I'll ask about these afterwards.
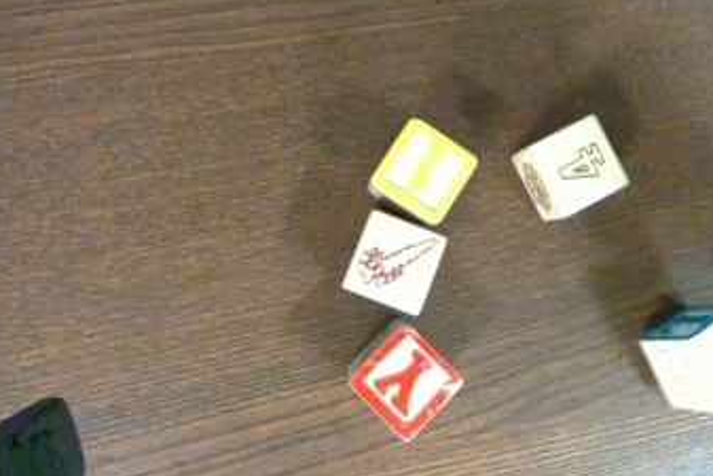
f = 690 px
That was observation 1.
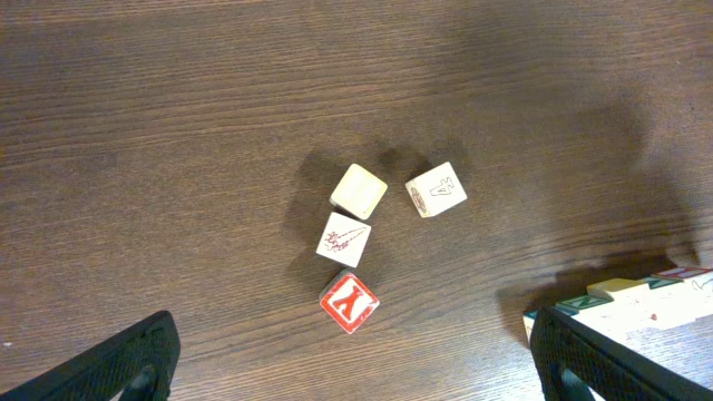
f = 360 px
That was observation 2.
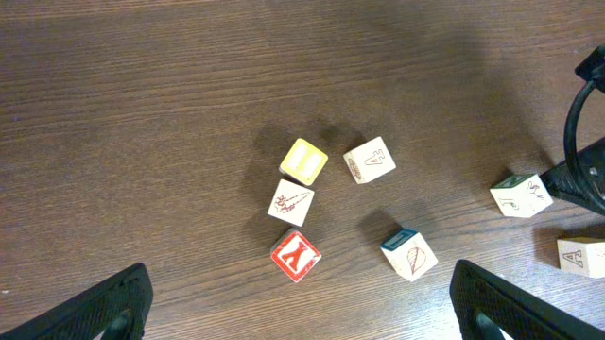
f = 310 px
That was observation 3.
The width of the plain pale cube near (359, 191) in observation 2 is 3 cm.
